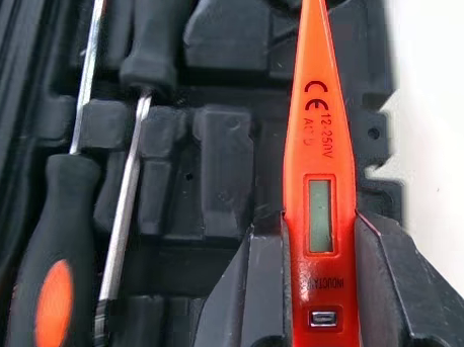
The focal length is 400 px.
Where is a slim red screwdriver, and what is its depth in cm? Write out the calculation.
Position in the image: (317, 191)
Opposite edges: (284, 190), (355, 188)
Span in pixels = √((355 − 284)² + (190 − 188)²) = 71 px
Physical span ≈ 1.7 cm
Distance = focal length × physical span ÷ span in pixels = 400 × 1.7 ÷ 71 = 9.6 cm
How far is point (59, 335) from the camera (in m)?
0.13
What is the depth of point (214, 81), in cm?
17.1
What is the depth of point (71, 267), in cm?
13.2
